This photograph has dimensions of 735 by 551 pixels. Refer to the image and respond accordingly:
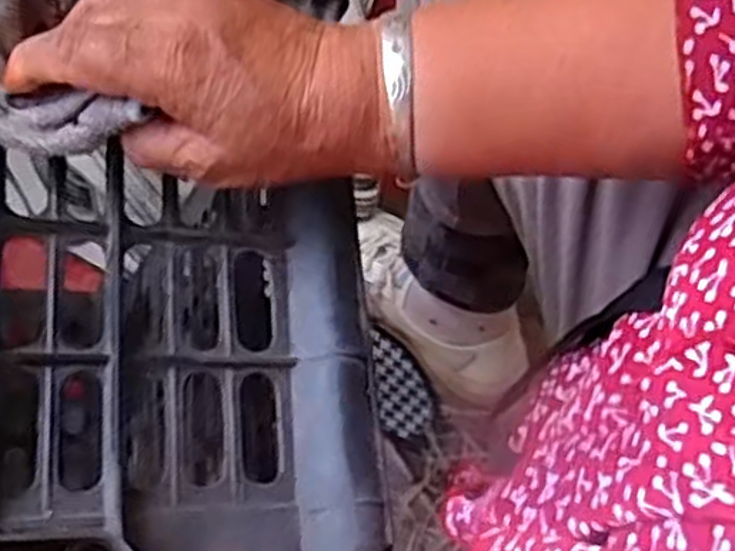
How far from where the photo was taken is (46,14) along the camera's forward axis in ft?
1.197

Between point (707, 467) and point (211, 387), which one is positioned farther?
point (211, 387)

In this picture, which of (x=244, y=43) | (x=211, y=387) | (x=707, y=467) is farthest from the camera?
(x=211, y=387)

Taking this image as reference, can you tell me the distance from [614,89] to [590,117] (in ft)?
0.043

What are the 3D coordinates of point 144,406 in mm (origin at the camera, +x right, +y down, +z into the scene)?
(-85, 49, 352)

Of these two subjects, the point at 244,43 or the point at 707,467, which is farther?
the point at 244,43

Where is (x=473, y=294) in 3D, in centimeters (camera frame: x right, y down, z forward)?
(8.0, 1.4, 70.5)

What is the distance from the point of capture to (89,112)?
33.6cm

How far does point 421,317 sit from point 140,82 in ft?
1.554

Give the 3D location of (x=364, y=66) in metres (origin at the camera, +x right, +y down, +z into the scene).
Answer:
(-0.001, -0.076, 0.331)

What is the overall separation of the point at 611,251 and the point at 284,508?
0.215 metres

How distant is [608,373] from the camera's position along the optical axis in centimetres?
34.8

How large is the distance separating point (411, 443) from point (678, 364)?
1.846 feet

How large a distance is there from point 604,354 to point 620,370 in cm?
1.5

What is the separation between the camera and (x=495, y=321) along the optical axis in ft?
2.454

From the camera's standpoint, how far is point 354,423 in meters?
0.373

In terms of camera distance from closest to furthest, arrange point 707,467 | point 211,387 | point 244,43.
point 707,467 → point 244,43 → point 211,387

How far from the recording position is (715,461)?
0.240 m

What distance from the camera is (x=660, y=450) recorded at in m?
0.260

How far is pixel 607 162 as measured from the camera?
0.347 m

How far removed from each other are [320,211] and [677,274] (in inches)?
6.43

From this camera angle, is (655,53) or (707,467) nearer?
(707,467)

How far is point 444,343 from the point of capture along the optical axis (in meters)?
0.771
